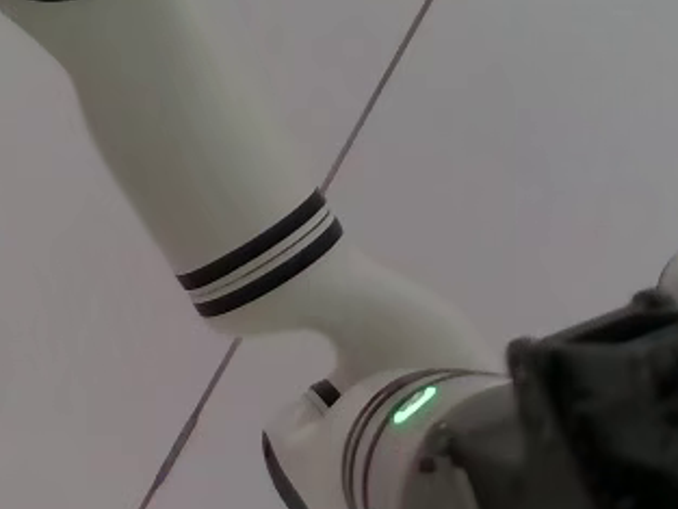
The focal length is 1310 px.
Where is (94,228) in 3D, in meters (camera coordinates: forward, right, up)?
(0.704, -0.131, 0.014)

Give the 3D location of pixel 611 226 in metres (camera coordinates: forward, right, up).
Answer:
(0.787, 0.162, 0.016)

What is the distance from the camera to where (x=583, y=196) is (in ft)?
2.56

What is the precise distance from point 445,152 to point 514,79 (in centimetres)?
5.8

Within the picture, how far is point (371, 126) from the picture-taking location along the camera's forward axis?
2.437 feet

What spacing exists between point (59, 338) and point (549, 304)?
28.6cm

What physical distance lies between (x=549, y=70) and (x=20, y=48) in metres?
0.30

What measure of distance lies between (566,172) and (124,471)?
0.31 meters

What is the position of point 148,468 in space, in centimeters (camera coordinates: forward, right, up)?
(72.0, -10.6, -11.9)

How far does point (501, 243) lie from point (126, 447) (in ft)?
0.81

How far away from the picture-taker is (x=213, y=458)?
0.73 m

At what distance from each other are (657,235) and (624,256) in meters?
0.02

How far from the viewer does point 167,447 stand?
721 millimetres

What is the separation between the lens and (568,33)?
77.2 centimetres

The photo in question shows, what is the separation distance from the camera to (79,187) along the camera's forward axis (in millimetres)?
701

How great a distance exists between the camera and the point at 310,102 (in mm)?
733

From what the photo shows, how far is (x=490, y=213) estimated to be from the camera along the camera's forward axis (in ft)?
2.51

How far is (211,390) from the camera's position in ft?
2.38
